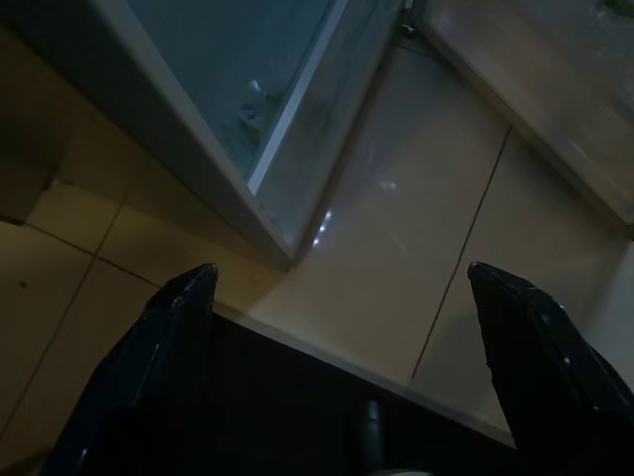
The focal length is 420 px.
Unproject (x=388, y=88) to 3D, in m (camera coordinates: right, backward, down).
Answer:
(0.138, -0.809, -0.290)

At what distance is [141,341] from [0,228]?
971mm

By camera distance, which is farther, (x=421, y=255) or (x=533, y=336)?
(x=421, y=255)

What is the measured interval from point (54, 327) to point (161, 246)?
25.9 cm

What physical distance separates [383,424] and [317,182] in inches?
16.77

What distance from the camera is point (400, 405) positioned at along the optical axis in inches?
27.93

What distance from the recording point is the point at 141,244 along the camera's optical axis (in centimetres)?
80.4

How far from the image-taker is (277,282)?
0.76 meters

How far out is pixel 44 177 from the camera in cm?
83.0

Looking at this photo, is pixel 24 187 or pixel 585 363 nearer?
pixel 585 363

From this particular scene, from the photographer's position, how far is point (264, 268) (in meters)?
0.77

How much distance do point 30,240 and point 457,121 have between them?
0.87m

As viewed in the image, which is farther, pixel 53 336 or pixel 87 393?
pixel 53 336

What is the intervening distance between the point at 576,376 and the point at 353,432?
710 millimetres

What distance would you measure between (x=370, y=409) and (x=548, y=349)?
2.275 feet

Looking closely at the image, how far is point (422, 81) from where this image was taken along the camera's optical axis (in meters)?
0.81

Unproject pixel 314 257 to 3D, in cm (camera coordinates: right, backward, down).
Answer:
(-0.5, -76.3, 3.6)

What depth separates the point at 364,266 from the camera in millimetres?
755

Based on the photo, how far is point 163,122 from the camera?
0.19 meters

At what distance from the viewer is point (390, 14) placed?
737 millimetres

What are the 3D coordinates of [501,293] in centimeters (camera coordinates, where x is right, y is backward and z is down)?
(4.1, -9.1, 1.2)
